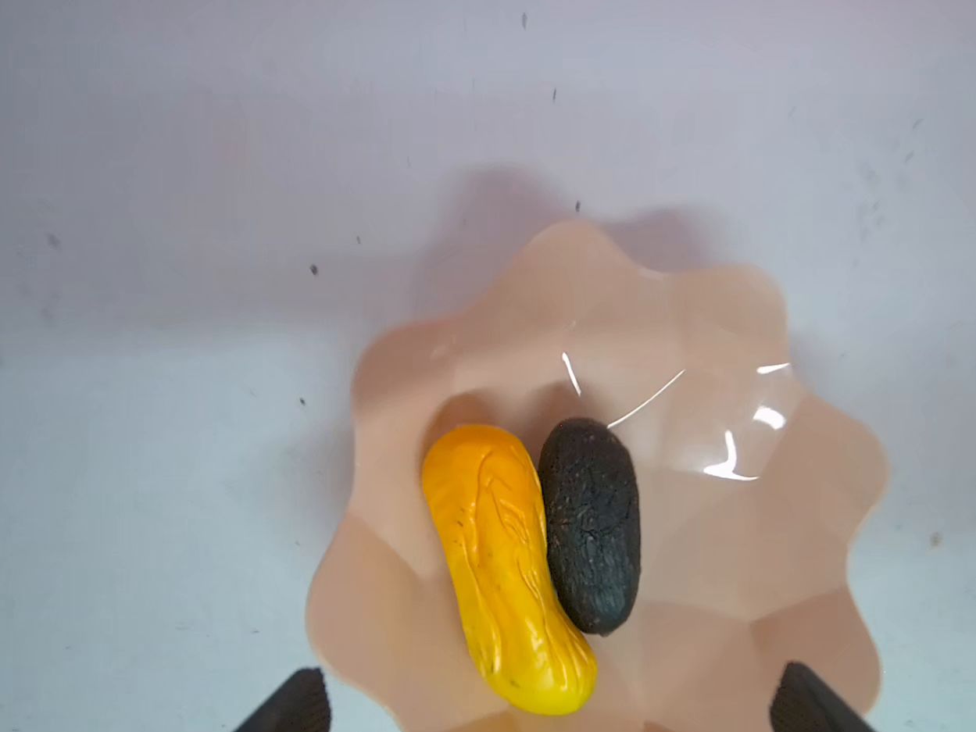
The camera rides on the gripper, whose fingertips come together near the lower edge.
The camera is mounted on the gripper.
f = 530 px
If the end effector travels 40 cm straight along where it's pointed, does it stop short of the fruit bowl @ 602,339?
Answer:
No
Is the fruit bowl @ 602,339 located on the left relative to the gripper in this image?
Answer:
No
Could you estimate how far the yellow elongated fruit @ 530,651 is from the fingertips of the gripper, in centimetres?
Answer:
Roughly 12.3 cm.
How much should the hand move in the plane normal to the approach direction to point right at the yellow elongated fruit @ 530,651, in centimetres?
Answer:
Left 0.3 cm / down 8.9 cm.
